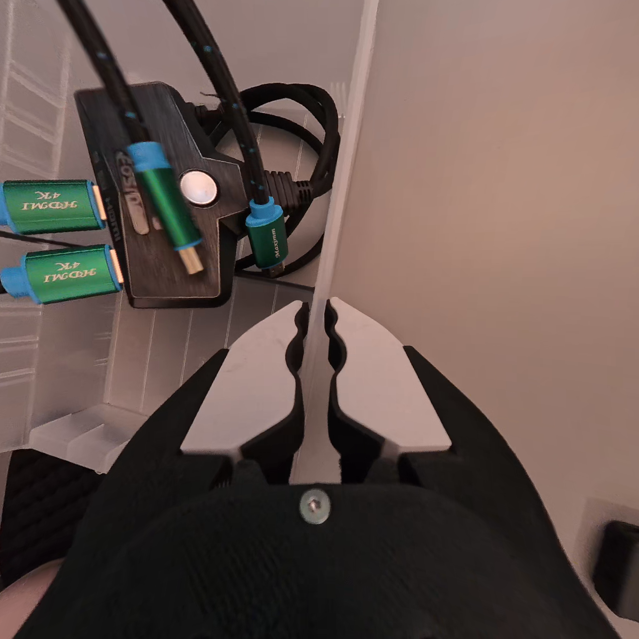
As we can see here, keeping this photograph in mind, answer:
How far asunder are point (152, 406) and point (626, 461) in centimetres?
34.9

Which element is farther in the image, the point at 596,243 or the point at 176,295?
the point at 596,243

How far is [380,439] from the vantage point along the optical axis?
0.066 m

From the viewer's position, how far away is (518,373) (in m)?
0.183

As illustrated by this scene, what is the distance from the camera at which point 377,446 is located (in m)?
0.065

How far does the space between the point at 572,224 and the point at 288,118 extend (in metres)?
0.209

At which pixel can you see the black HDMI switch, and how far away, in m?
(155, 276), 0.109 m

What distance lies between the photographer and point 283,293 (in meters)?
0.209

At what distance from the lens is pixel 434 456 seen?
62 mm

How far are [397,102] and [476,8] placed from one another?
7.3cm

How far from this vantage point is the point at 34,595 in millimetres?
196

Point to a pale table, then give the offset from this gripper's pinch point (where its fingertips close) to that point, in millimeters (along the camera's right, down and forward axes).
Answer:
[484,207], offset (113, -69, 37)

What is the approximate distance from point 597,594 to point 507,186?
30.0 centimetres

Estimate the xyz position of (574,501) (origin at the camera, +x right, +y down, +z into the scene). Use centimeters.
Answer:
(17.2, 12.2, 18.0)

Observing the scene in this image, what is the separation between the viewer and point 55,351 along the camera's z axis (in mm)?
195

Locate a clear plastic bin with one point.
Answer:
(69, 363)

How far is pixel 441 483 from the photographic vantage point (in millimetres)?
57

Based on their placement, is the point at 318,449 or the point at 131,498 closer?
the point at 131,498

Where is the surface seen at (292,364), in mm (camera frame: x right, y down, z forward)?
(-10, 16, 98)

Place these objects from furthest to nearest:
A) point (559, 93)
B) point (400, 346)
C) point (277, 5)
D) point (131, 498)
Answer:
1. point (277, 5)
2. point (559, 93)
3. point (400, 346)
4. point (131, 498)
